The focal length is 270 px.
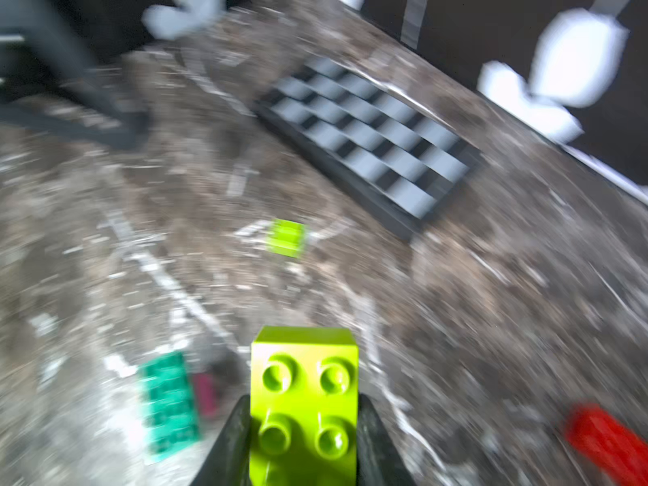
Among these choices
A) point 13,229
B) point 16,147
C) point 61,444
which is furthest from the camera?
point 16,147

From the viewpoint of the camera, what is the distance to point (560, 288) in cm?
30.5

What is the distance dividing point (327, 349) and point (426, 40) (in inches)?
22.38

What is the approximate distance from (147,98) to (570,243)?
0.598 metres

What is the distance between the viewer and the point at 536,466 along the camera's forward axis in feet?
0.770

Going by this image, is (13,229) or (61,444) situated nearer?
(61,444)

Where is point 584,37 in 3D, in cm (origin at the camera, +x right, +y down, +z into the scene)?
(30.4, -22.5, 35.6)

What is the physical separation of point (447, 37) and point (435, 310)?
0.422 m

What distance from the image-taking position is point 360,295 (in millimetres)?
290

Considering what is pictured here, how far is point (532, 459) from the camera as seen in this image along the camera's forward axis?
0.237 metres

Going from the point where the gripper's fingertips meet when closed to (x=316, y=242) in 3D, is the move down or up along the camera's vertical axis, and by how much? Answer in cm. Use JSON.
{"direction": "up", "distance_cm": 5.3}

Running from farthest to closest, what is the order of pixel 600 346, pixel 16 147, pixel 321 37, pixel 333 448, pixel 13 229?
pixel 321 37, pixel 16 147, pixel 13 229, pixel 600 346, pixel 333 448

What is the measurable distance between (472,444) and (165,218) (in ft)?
1.246

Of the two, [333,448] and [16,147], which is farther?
[16,147]

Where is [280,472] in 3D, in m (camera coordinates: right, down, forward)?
(-0.012, 0.059, 0.073)

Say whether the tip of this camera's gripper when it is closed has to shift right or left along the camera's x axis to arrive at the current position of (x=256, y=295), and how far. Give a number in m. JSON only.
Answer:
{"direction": "left", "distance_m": 0.065}

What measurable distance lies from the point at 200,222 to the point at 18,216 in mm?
235

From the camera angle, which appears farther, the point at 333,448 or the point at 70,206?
the point at 70,206

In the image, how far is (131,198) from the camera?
329 millimetres

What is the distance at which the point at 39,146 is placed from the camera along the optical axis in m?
0.362

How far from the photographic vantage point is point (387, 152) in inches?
13.37

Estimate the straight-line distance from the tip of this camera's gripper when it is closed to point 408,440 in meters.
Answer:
0.193

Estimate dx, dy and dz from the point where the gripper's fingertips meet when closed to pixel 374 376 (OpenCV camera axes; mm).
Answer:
(54, 63, 162)

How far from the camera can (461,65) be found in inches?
18.52

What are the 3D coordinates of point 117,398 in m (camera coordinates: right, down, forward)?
(-0.192, 0.134, 0.233)

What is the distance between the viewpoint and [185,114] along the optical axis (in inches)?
15.72

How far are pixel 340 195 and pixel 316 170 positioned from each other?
0.150ft
